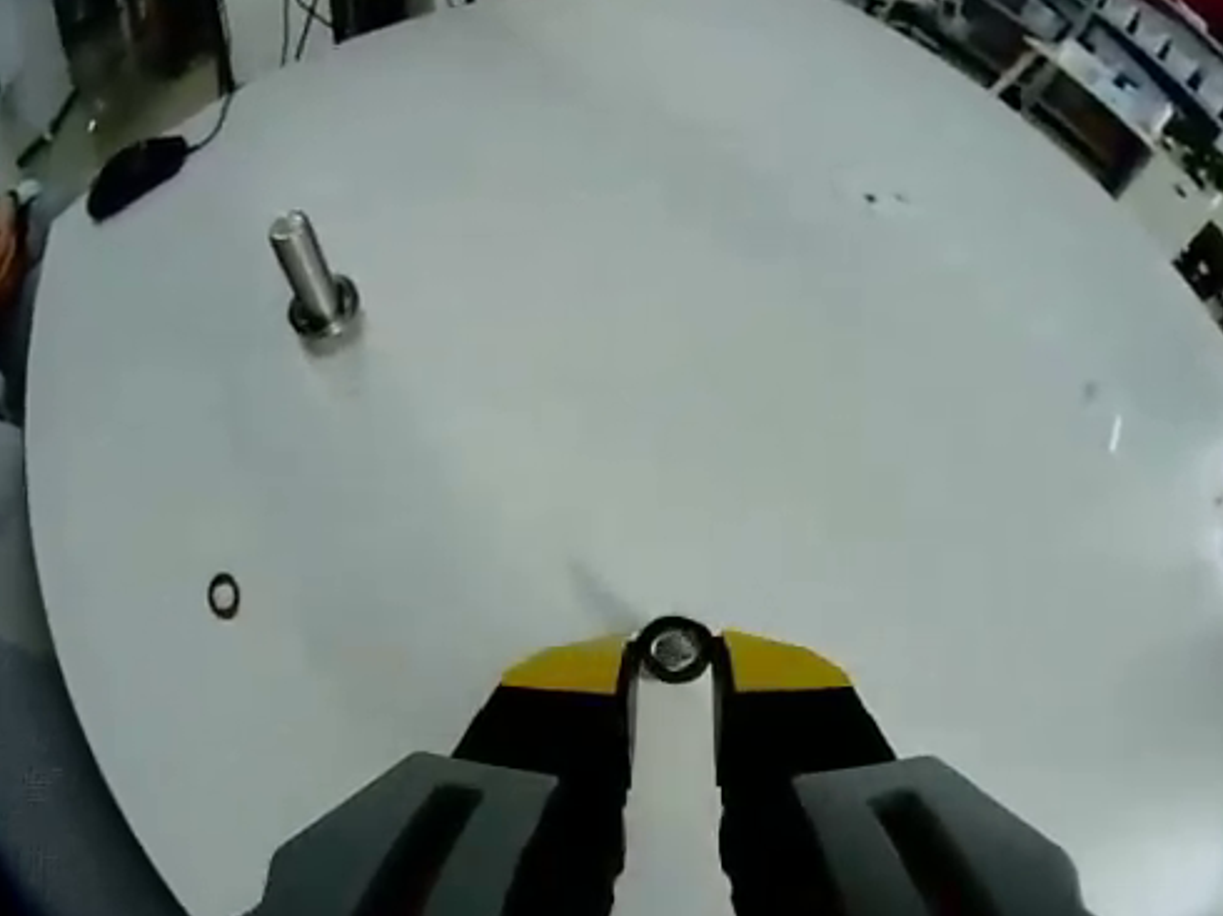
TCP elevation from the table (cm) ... 6
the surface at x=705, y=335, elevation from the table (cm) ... 0
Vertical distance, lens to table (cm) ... 19
